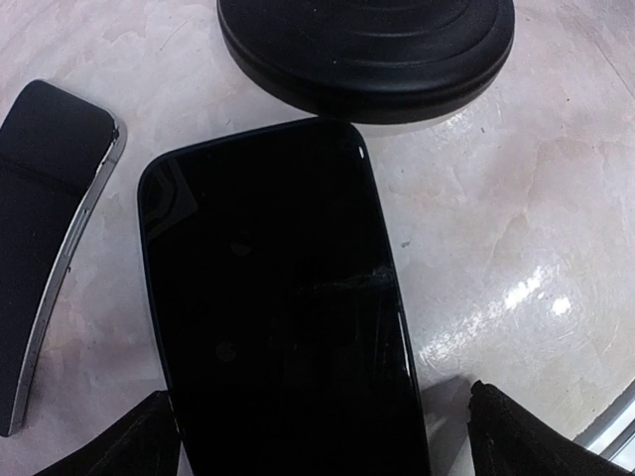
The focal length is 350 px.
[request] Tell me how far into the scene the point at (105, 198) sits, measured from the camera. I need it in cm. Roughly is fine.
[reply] Its depth is about 11 cm.
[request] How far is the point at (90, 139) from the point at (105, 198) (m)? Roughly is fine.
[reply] Straight line: 0.02 m.
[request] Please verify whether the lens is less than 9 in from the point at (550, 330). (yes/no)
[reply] Yes
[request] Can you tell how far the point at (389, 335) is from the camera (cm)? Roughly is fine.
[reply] Approximately 9 cm.
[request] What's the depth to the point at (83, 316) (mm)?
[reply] About 102 mm from the camera.
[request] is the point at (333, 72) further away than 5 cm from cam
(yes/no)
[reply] Yes
